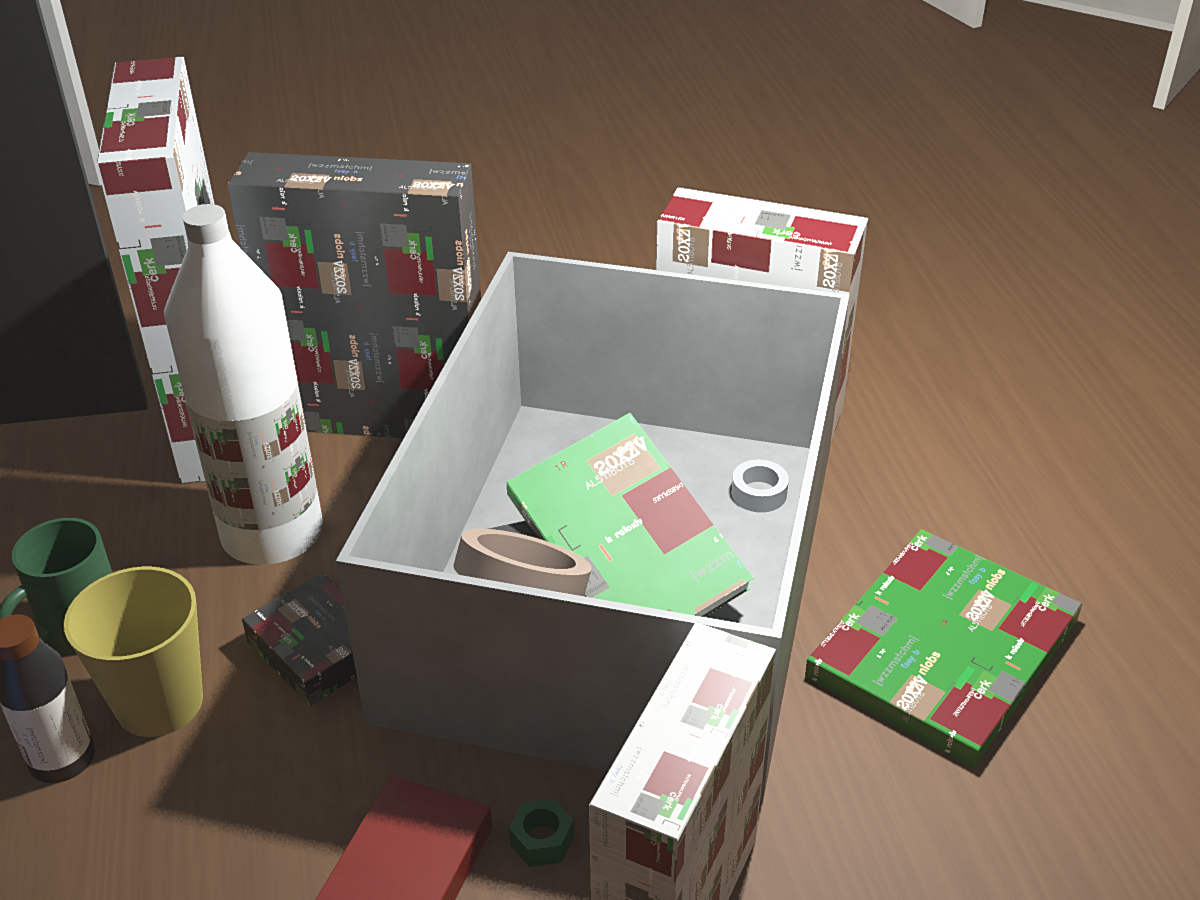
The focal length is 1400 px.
Input: Checking: how far is pixel <554, 641> from my camera right now?
Output: around 37.0 inches
Input: What distance separates the cup at <135, 626> from the camera?
Output: around 41.7 inches
Input: i need the depth for pixel <584, 451>
Output: around 44.9 inches
Input: Compare the depth of pixel <912, 494> and the bottle at <242, 396>; which is closer to the camera?
Output: the bottle at <242, 396>
